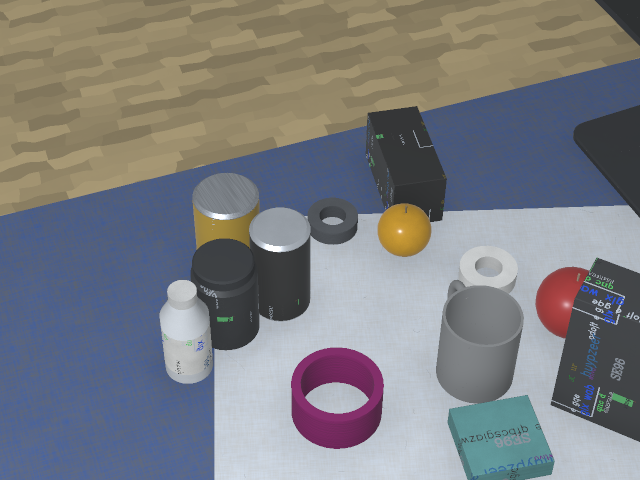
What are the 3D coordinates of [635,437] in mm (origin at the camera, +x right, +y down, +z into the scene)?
(327, 205, 1372)

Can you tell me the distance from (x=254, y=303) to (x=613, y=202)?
1.598 feet

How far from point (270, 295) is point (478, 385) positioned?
0.810 feet

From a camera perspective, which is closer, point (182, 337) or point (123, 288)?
point (182, 337)

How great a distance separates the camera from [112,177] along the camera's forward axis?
2.746 m

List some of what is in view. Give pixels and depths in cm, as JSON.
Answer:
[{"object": "can", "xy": [282, 262], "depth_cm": 140.7}, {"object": "box", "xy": [405, 161], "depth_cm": 156.1}]

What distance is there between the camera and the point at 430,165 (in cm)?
155.7

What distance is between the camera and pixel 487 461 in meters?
1.325

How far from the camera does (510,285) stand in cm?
150.4

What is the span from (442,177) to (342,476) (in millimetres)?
391

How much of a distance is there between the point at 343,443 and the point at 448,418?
4.50 inches

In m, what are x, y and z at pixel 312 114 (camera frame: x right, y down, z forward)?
(-0.016, -0.274, 2.888)

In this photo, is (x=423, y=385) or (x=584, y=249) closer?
(x=423, y=385)

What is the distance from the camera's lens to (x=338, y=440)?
1.354 metres

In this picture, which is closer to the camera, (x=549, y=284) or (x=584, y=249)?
(x=549, y=284)

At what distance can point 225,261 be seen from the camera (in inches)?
54.75

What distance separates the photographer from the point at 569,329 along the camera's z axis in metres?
1.313

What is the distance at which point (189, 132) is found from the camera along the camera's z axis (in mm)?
2844
